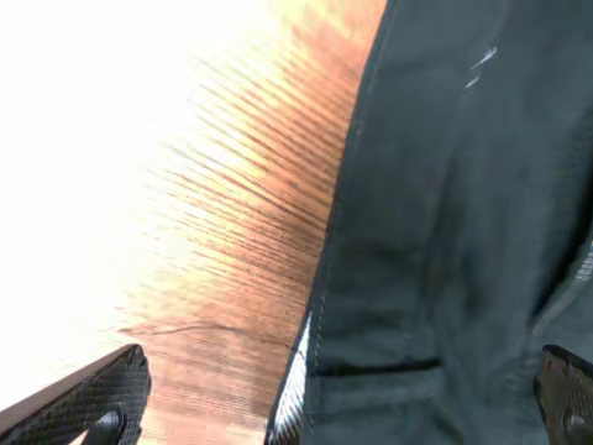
Is the target, the black garment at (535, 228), left or right of where the fingers are? Reply in plain English.
Answer:
Right, as far as I can tell.
What's the approach distance from the fingertips to the black garment? Reply in plain English.
Answer:
Around 7.6 centimetres to go.
